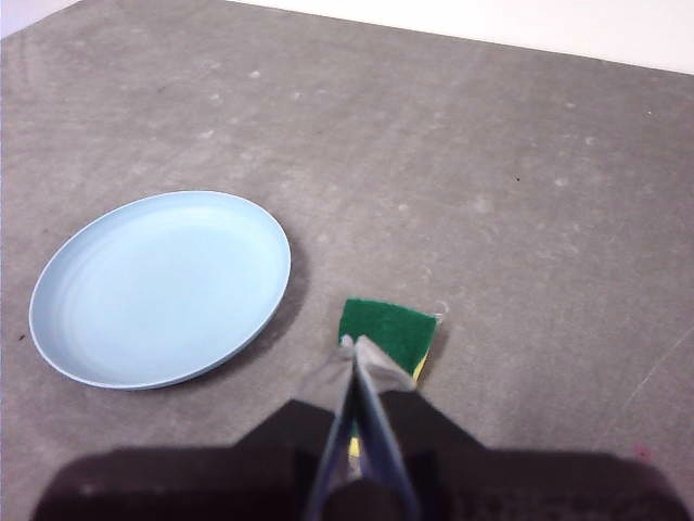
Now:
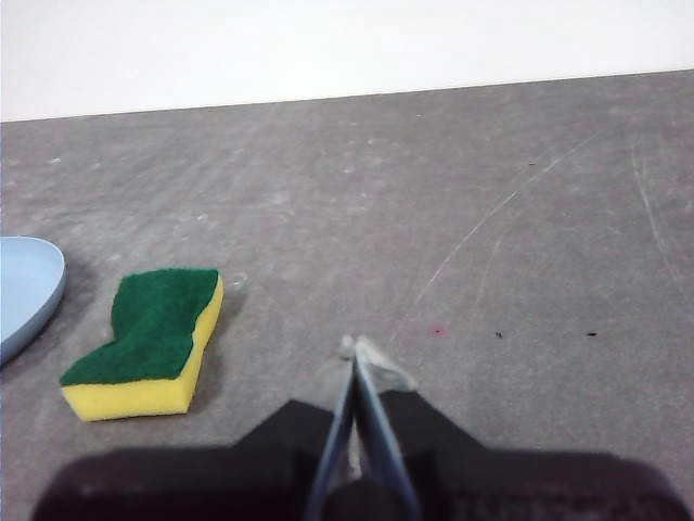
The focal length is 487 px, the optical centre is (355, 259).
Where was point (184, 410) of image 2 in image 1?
hidden
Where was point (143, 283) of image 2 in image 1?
[369, 316]
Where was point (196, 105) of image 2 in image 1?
[393, 24]
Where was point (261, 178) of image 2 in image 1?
[464, 166]
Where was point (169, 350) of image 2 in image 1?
hidden
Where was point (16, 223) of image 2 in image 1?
[228, 158]
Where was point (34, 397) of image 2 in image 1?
[265, 392]
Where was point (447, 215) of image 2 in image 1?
[670, 291]
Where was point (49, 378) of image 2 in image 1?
[277, 374]
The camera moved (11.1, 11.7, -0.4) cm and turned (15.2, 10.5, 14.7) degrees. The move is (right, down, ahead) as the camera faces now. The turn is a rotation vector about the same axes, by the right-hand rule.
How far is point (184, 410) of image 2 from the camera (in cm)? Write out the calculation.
Same point in image 1: hidden, so can't triangulate
Depth by eye ≈ 27.3 cm
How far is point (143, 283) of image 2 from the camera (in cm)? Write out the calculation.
Same point in image 1: (369, 316)
Lens distortion: small
Corrected for the turn = (369, 316) rotated by (-15.2, -10.5, -14.7) degrees = (310, 461)
Disparity in y = 461 - 283 = 178 px
Pixels from centre = 461 - 259 = 202 px
Depth = (focal length × move down - pixels from centre × move ahead) / disparity = (487 × 11.7 - 202 × (-0.4)) / 178 = (5697.9 - (-80.8)) / 178 = 5778.7 / 178 = 32.5 cm
